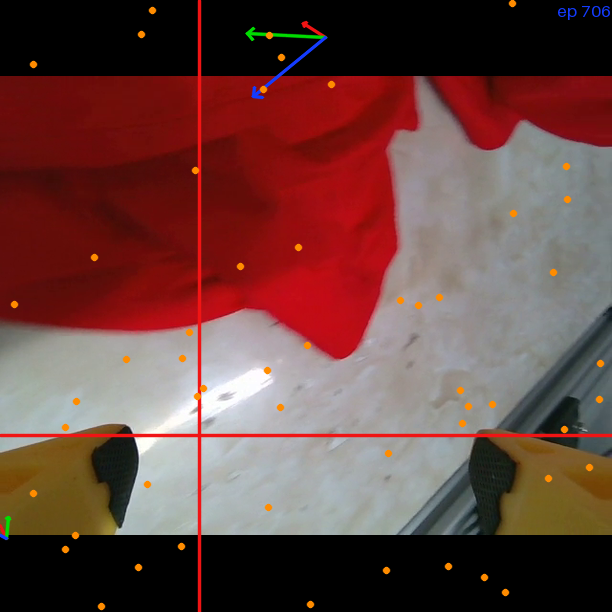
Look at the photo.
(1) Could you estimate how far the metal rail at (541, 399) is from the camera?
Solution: 38.1 centimeters.
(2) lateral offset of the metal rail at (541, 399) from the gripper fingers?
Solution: 24.5 centimeters to the right.
